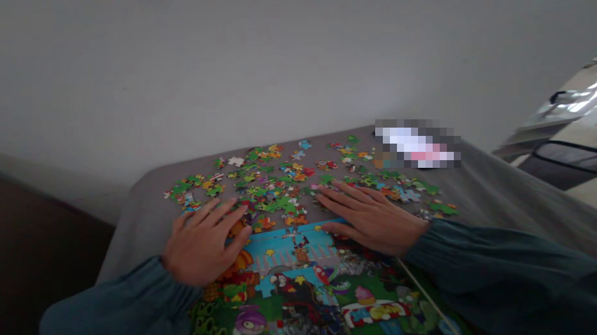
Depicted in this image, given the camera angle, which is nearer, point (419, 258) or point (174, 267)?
point (174, 267)

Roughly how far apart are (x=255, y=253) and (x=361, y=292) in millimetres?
138

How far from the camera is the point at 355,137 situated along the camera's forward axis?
50.5cm

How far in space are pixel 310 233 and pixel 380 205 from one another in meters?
0.113

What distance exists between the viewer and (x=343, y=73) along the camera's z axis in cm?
108.8

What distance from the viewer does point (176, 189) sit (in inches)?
14.75

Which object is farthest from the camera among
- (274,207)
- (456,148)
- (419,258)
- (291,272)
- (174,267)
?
(456,148)

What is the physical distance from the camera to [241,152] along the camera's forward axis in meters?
0.457

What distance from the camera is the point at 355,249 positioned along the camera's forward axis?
30.2 centimetres

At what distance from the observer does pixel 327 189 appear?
0.372 m

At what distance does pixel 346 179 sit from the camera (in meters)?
0.404

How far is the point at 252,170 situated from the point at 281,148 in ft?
0.344

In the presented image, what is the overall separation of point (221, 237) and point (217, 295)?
9.1 cm

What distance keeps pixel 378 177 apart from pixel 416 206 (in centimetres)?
8.4

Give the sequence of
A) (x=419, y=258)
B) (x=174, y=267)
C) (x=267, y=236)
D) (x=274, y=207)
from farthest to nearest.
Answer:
1. (x=274, y=207)
2. (x=267, y=236)
3. (x=419, y=258)
4. (x=174, y=267)

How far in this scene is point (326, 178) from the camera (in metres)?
0.404

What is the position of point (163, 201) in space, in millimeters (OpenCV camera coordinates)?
(-253, 86, 349)

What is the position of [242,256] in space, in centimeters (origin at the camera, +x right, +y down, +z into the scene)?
(-8.1, 16.8, 28.5)

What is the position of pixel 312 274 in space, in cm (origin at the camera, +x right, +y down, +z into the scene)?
(1.5, 17.9, 27.0)

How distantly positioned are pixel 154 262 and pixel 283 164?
0.300 m

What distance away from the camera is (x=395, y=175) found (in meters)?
0.409

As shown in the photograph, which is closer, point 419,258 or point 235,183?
point 419,258
